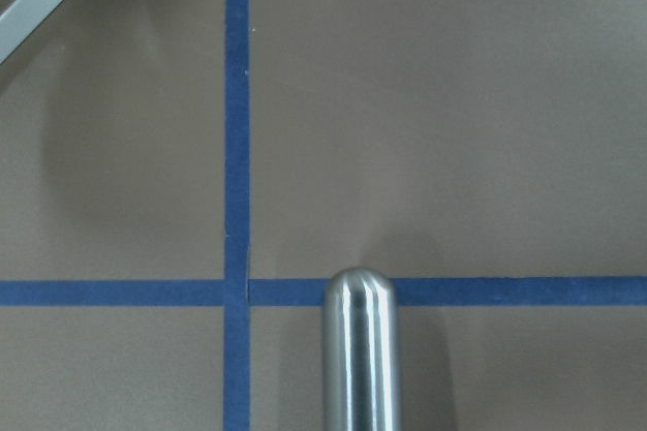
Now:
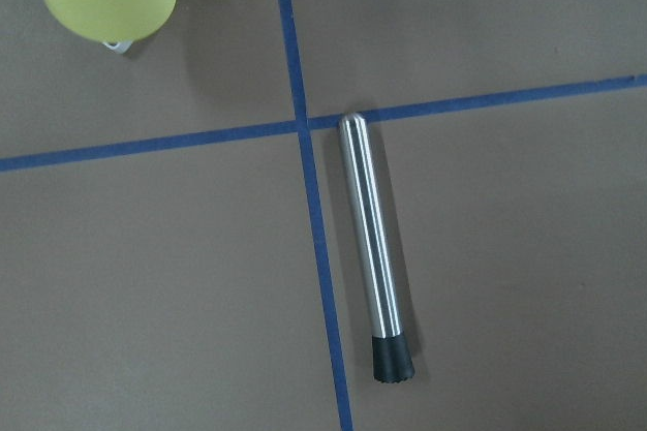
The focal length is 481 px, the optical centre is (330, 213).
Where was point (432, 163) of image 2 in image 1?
out of view
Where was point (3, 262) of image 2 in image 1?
out of view
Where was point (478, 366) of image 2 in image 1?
out of view
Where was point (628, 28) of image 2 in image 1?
out of view
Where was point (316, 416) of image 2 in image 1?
out of view
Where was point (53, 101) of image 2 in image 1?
out of view
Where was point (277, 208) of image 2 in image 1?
out of view
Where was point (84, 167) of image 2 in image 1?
out of view
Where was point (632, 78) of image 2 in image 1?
out of view
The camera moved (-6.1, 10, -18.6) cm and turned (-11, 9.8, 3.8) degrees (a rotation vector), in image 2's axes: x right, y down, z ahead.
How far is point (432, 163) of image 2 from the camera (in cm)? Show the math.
Same point in image 1: out of view, so can't triangulate
Depth ≈ 36.6 cm
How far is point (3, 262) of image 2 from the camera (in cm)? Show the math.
Same point in image 1: out of view, so can't triangulate
Depth ≈ 36.1 cm
